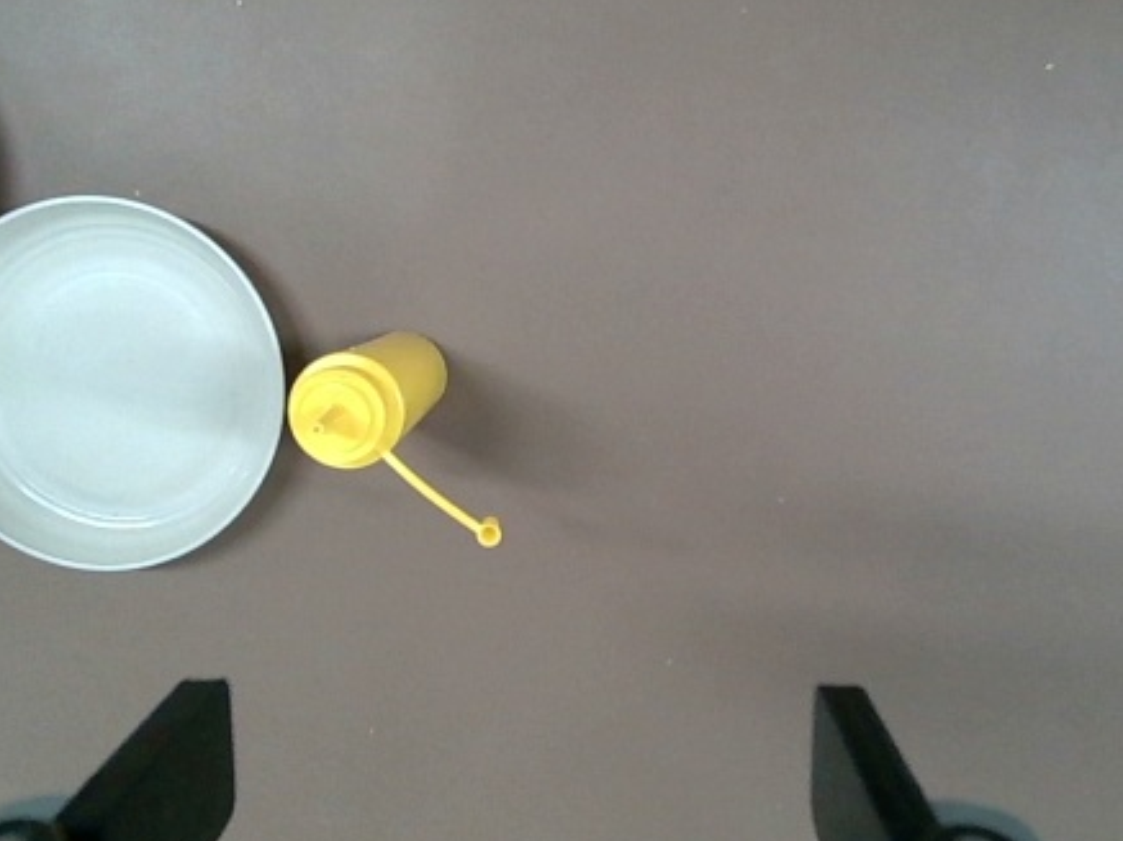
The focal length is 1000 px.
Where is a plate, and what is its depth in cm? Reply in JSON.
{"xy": [91, 361], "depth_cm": 53.3}
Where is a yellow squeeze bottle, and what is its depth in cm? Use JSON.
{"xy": [361, 399], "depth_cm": 39.6}
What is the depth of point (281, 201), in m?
0.530
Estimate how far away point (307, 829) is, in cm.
56.9
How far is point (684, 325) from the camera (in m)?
0.535
